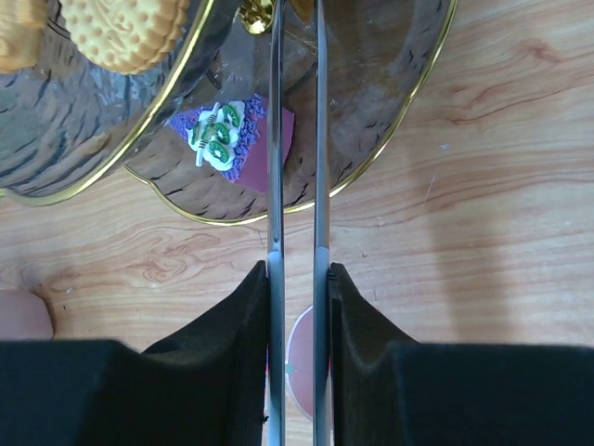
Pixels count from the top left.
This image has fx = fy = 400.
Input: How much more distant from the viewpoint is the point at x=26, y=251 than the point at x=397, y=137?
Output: around 0.180 m
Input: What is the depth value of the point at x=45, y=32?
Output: around 0.155 m
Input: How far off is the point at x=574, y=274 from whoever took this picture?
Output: around 0.177 m
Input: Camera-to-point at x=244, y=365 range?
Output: around 0.089 m
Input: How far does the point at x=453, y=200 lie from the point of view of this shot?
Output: around 0.199 m
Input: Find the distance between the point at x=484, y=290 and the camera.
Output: around 0.197 m
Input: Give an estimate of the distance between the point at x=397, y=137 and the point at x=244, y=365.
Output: around 0.156 m
